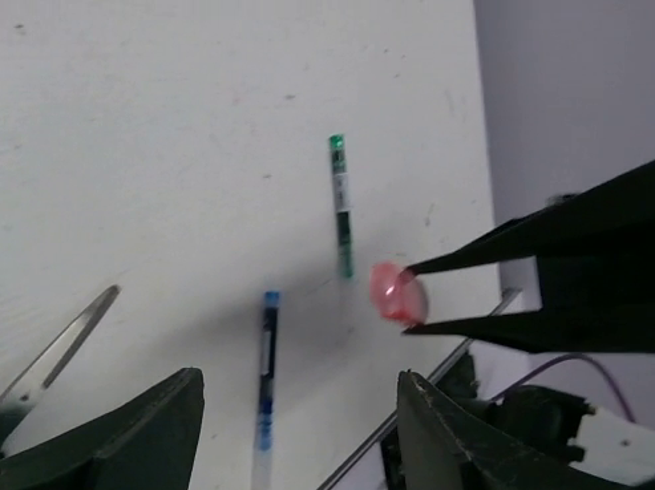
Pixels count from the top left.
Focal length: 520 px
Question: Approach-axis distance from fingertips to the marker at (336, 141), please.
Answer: 28.4 cm

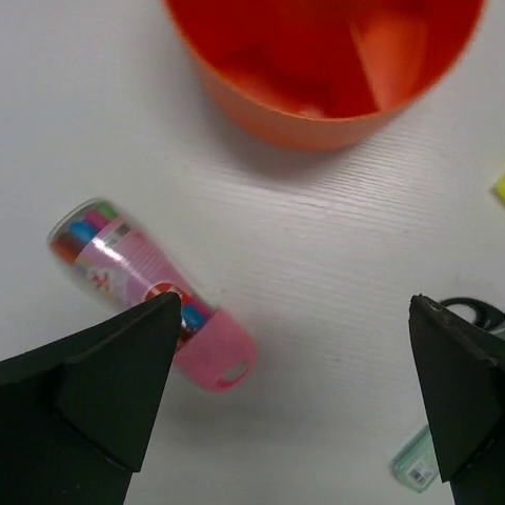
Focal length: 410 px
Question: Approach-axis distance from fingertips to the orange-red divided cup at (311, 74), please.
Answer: 15.0 cm

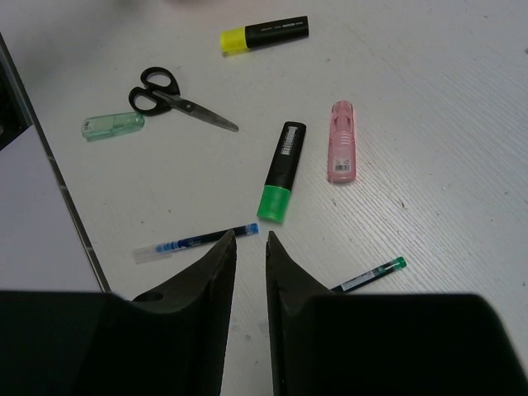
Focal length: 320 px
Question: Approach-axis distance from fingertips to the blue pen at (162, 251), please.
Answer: 9.4 cm

